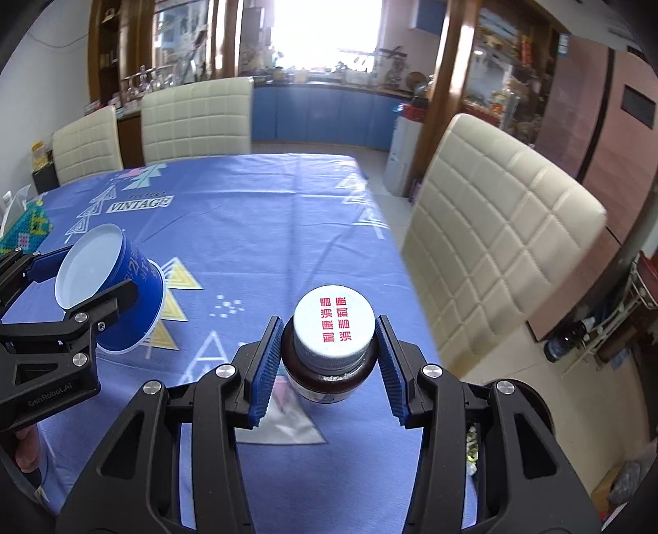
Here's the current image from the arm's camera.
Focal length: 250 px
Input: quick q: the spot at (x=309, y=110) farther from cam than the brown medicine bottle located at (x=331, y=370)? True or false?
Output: True
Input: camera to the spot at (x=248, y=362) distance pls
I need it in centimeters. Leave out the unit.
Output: 8.4
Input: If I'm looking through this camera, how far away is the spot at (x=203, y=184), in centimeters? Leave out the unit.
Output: 44.7
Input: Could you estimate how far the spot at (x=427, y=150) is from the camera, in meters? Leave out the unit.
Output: 1.720
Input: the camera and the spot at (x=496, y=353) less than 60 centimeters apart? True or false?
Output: False
